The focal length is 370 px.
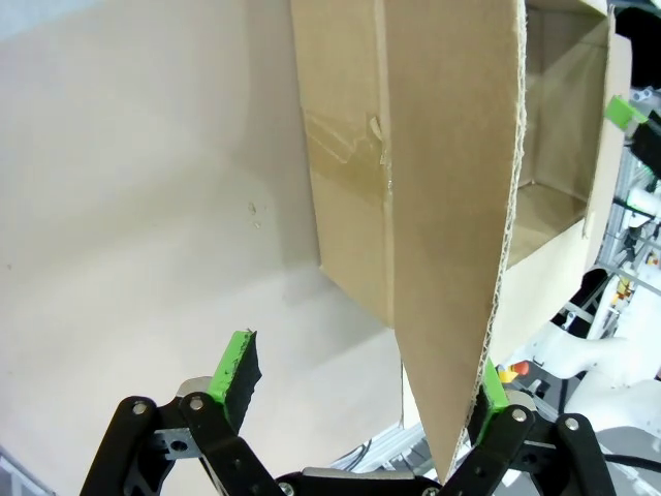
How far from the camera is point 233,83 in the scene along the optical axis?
0.778ft

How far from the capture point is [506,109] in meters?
0.076

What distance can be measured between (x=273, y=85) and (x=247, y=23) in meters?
0.051

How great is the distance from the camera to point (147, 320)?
0.866ft

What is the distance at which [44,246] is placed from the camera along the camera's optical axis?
0.200 meters

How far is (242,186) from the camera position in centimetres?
27.1

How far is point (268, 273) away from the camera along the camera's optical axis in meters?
0.314

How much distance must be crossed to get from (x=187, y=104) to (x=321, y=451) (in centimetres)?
45.5

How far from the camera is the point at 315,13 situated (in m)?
0.202

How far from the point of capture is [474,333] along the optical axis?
4.26 inches

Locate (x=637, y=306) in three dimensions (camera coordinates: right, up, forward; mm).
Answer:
(1346, -232, 1239)

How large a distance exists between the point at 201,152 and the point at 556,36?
0.411m

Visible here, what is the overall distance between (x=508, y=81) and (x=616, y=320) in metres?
1.807

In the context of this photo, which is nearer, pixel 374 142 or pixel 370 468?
pixel 374 142

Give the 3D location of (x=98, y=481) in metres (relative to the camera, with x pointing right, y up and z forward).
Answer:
(-0.053, -0.052, 0.063)

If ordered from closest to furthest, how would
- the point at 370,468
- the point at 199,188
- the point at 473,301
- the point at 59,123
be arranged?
the point at 473,301
the point at 59,123
the point at 199,188
the point at 370,468

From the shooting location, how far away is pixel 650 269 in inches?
52.43

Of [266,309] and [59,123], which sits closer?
[59,123]

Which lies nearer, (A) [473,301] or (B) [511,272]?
(A) [473,301]

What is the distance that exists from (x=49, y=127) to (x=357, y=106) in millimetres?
190

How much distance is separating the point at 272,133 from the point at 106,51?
0.444 ft

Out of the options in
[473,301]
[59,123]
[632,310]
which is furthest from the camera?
[632,310]

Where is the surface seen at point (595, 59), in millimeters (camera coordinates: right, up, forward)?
(293, 215, 301)
